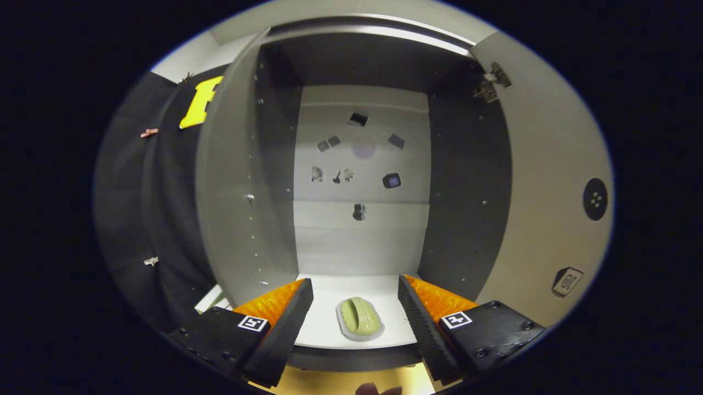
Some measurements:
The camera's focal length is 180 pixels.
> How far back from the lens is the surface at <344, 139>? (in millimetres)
Roughly 418 mm.
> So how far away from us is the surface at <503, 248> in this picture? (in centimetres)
Roughly 18.4 cm.
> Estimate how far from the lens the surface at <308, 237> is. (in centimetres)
Roughly 43.7 cm.
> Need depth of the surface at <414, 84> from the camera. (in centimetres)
Roughly 35.2 cm.
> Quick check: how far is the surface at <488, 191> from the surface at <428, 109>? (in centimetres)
Roughly 33.6 cm.
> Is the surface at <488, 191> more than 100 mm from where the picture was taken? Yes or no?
Yes.
